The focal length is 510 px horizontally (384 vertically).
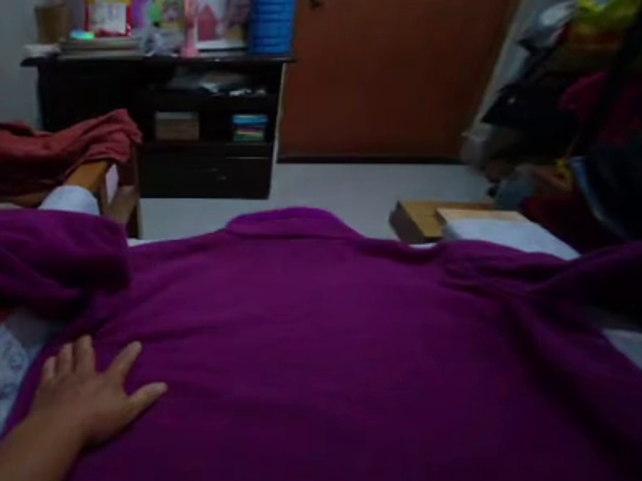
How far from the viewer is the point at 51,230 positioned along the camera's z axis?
1.511 feet

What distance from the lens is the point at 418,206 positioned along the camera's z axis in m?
1.45

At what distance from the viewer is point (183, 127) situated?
186.0 centimetres

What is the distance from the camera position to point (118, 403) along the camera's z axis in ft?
1.36

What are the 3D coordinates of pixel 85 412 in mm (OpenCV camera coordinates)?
(-187, 187, 381)

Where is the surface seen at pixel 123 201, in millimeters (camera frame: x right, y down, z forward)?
(-430, -116, 1072)

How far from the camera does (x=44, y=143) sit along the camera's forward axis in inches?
31.07

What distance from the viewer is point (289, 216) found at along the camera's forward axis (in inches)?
32.61

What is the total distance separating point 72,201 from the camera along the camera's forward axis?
0.65 metres

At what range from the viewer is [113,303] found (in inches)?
21.40

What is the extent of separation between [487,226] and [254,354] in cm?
47.1

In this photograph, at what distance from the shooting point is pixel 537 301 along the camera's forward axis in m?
0.60

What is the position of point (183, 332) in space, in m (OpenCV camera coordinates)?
(-0.147, 0.134, 0.537)
